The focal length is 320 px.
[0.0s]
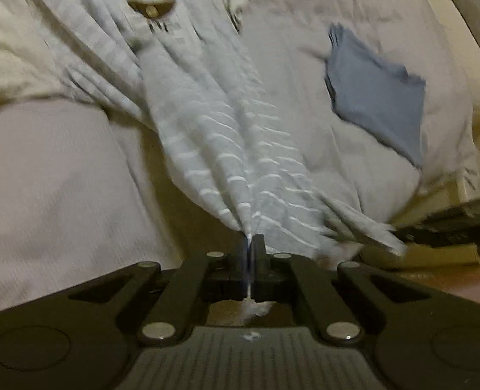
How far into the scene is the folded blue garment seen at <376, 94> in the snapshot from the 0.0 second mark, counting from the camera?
50.9 centimeters from the camera.

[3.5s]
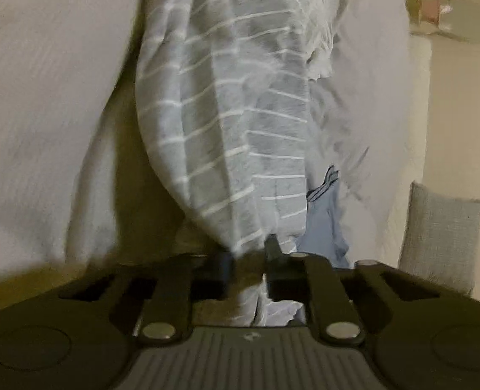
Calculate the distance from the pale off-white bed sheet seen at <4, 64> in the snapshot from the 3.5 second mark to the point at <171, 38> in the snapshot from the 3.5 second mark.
7.3 centimeters or so.

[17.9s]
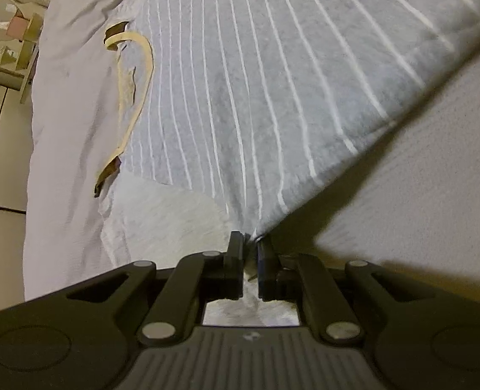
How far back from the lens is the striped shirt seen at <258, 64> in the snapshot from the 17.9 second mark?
About 18.2 centimeters.

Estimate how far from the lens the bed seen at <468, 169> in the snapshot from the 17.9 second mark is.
Roughly 9.1 centimeters.

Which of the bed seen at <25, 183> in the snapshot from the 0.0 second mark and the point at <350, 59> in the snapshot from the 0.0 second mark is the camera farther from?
The point at <350, 59> in the snapshot from the 0.0 second mark, I'd say.

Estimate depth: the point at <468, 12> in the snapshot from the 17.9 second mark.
That's 8.4 centimeters.

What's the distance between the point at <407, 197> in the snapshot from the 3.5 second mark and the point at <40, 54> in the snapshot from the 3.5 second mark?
About 118.0 centimeters.

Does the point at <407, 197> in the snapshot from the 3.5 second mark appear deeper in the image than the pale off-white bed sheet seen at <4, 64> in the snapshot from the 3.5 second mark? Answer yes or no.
yes

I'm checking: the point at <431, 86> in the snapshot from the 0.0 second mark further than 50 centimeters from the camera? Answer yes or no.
yes

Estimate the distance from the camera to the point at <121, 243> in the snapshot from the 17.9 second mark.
Estimated at 27.5 centimeters.

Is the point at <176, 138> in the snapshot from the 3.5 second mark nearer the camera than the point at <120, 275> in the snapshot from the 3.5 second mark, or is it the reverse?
The point at <120, 275> in the snapshot from the 3.5 second mark, I think.

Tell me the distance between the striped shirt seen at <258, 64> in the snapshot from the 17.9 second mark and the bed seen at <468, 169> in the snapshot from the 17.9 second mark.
approx 13.6 centimeters

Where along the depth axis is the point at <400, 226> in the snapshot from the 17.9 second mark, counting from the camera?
About 10.9 centimeters from the camera.

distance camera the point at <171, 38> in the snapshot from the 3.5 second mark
The point at <171, 38> in the snapshot from the 3.5 second mark sits about 12.4 centimeters away.

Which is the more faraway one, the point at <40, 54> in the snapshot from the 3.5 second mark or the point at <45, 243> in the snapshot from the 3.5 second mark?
That would be the point at <45, 243> in the snapshot from the 3.5 second mark.

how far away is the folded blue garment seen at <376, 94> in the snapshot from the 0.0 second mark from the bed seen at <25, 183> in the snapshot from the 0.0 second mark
Around 54.0 centimeters, point to point.

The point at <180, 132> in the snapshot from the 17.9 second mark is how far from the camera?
23.7 centimeters or so.

